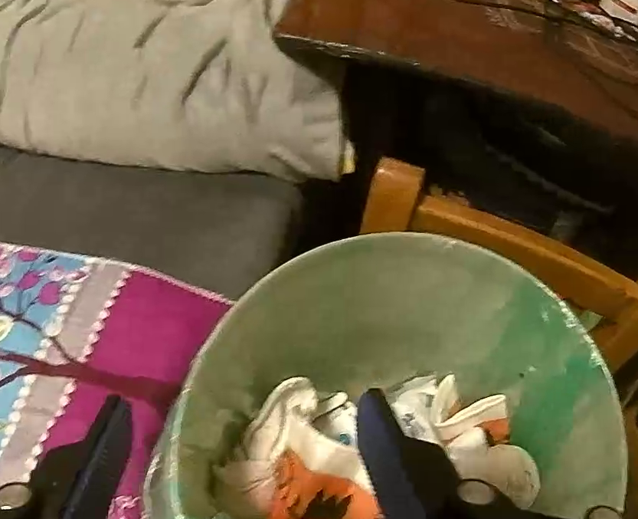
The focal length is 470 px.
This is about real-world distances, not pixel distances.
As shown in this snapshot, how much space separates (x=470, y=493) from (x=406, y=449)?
0.063ft

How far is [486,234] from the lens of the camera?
314 mm

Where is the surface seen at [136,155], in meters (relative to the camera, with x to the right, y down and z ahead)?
(-0.150, -0.090, 0.366)

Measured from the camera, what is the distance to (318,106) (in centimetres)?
36.5

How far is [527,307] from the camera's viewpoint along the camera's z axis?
27.1 cm

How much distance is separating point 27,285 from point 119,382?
11.4 centimetres

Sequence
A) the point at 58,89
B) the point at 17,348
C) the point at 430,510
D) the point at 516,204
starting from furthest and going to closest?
the point at 516,204
the point at 58,89
the point at 17,348
the point at 430,510

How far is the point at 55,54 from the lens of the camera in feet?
1.14

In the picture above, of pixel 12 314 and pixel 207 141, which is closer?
pixel 12 314

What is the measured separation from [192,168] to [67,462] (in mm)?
323

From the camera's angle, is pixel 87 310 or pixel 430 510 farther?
pixel 87 310

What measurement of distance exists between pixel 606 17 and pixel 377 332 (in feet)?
1.79

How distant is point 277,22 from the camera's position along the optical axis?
340 millimetres

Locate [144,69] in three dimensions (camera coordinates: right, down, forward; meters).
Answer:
(-0.137, -0.158, 0.343)

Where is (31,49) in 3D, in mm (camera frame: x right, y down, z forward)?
(-260, -205, 349)

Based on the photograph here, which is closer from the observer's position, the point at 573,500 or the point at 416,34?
the point at 573,500

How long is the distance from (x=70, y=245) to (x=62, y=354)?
0.328 feet

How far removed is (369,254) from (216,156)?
0.17 meters

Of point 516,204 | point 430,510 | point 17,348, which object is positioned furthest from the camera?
point 516,204

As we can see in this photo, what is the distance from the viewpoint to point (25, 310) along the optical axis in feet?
0.90

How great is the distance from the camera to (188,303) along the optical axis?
0.30 meters

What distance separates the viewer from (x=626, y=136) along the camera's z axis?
1.020ft

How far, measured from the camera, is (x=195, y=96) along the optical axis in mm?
345
